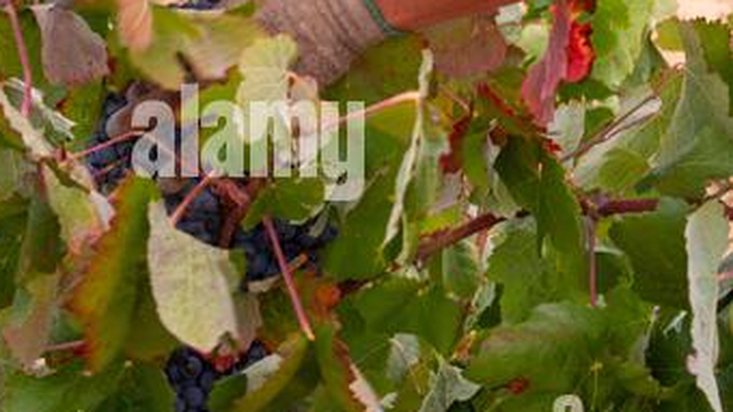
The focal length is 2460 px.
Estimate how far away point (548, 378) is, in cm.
156.3
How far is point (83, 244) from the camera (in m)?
1.465
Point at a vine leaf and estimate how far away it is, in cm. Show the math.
Position in the image: (115, 277)
Opposite edges: (93, 369), (139, 177)
Size in the image = √((139 − 93)² + (369 − 177)²) = 197 px
Physical size ≈ 11.7 cm
Distance from the camera = focal length × physical size / size in the image = 2460 × 11.7 / 197 = 146.1 cm
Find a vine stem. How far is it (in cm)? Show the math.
Position in the image: (494, 221)
Opposite edges: (421, 242), (658, 201)
Size in the image = √((658 − 421)² + (242 − 201)²) = 241 px
Physical size ≈ 16.8 cm
Distance from the camera = focal length × physical size / size in the image = 2460 × 16.8 / 241 = 171.5 cm
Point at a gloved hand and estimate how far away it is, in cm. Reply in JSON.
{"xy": [311, 7], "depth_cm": 171.5}
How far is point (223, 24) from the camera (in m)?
1.479
